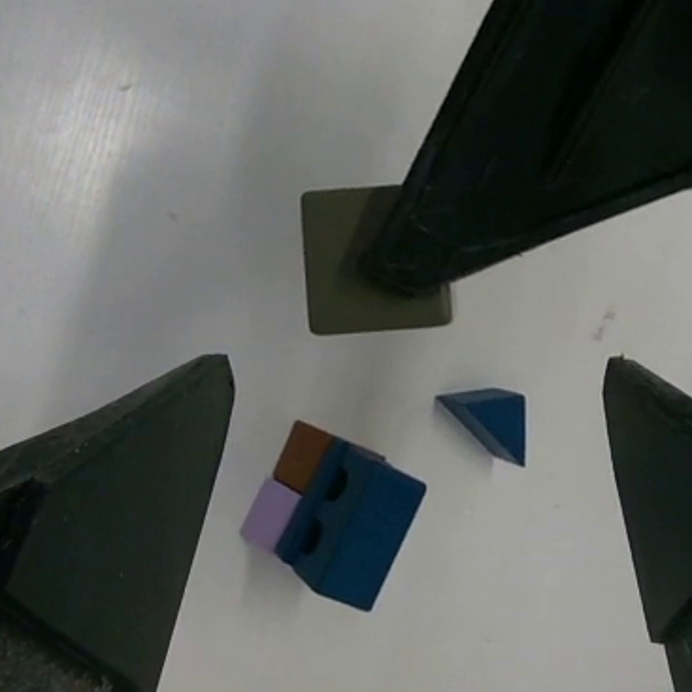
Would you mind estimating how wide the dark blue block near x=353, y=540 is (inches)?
1.5 inches.

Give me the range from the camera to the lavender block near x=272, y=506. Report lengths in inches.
13.8 inches.

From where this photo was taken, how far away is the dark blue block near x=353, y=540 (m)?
0.311 metres.

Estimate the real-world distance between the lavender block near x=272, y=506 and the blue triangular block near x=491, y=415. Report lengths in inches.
4.8 inches.

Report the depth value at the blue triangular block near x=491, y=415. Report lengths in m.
0.397 metres.

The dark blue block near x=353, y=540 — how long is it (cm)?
5.8 centimetres.

